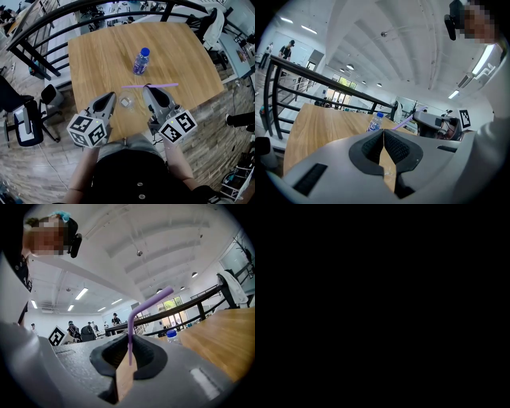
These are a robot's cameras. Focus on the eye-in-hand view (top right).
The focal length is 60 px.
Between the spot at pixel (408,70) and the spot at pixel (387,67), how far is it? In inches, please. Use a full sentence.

The real-world distance between the spot at pixel (387,67) and the spot at pixel (408,70) is approximately 66.0 inches.

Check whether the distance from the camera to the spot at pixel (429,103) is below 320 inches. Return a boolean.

true

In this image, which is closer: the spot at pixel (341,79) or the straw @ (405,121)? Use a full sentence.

Between the straw @ (405,121) and the spot at pixel (341,79), the nearer to the camera turns out to be the straw @ (405,121).

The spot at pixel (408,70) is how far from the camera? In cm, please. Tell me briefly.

The depth of the spot at pixel (408,70) is 388.8 centimeters.

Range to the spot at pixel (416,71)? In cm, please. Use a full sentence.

From where the picture was taken, the spot at pixel (416,71) is about 348.9 centimeters away.

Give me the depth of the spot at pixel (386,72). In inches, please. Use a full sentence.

From the lens, the spot at pixel (386,72) is about 202.8 inches away.

